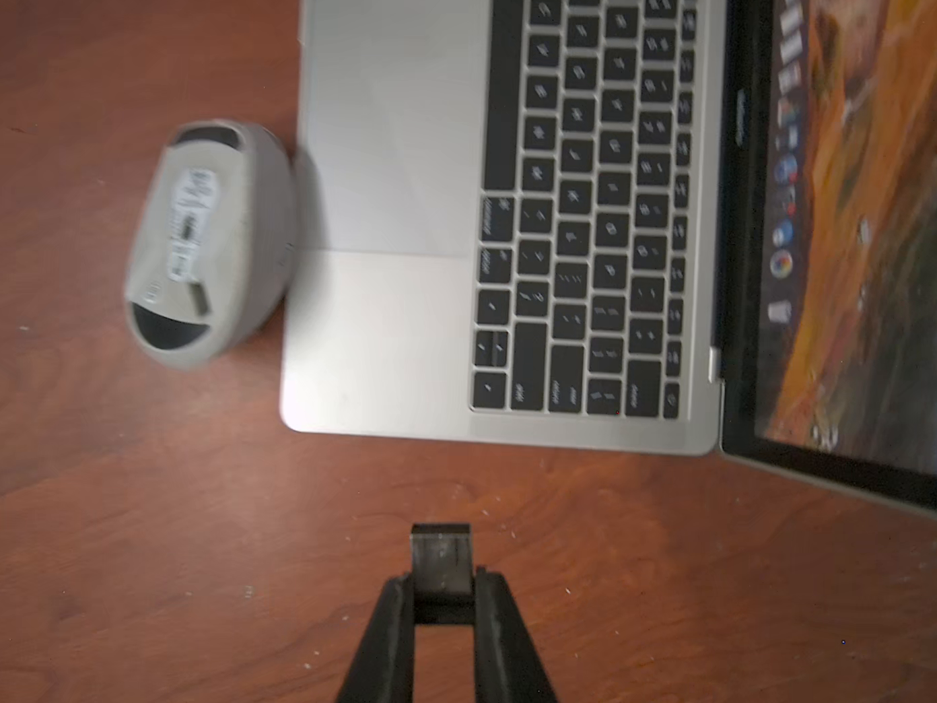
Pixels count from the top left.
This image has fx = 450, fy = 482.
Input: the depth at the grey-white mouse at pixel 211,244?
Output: 18.8cm
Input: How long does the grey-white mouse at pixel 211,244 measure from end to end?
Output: 10.3cm
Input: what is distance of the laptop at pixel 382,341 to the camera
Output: 22.5cm
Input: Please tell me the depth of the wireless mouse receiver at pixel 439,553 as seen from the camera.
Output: 8.6cm
